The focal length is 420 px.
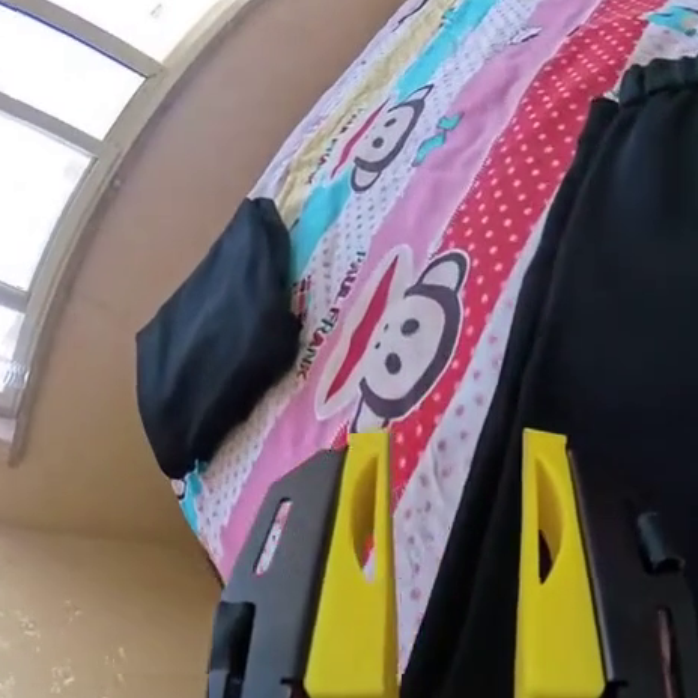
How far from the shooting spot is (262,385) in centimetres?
55.6

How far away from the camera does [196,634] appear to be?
3.852ft

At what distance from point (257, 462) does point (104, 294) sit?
3.345 ft

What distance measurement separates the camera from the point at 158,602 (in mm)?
1239

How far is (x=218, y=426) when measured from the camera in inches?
22.48

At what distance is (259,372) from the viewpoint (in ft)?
1.782

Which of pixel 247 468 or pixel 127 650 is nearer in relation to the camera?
pixel 247 468

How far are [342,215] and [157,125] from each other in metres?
0.925

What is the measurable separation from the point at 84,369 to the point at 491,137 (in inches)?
51.64

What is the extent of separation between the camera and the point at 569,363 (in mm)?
250

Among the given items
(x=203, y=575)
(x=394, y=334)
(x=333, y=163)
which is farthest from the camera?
(x=203, y=575)

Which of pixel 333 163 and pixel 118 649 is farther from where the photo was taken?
pixel 118 649

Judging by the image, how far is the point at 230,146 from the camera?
1.260 metres

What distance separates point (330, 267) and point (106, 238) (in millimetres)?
967

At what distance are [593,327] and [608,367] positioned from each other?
0.104 feet

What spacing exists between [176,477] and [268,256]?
0.341 metres

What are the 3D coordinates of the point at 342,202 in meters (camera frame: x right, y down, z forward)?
(-0.016, -0.218, 0.628)

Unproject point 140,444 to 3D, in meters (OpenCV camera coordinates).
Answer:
(-0.747, 0.297, 1.405)

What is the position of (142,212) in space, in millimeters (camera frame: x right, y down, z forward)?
(-628, -423, 1215)

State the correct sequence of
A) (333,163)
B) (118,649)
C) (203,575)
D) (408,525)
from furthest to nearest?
(203,575) → (118,649) → (333,163) → (408,525)

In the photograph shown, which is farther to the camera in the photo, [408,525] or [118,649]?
[118,649]

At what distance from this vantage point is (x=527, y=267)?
33.1 centimetres

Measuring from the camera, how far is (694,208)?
8.48 inches
